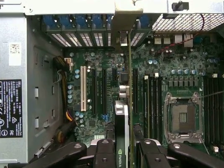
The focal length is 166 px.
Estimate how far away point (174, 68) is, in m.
0.332
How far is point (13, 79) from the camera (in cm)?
18.1
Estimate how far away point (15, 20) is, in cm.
18.1
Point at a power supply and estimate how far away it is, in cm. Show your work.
Location: (4, 103)
Edge pixels: (21, 14), (21, 162)
Size in pixels = 162 - 14 = 148 px
True size ~ 16.4 cm
Distance = focal length * true size / size in pixels = 166 * 16.4 / 148 = 18.4 cm
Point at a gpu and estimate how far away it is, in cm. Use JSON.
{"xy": [122, 132], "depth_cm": 13.1}
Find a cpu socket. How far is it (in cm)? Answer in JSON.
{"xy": [183, 117], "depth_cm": 32.8}
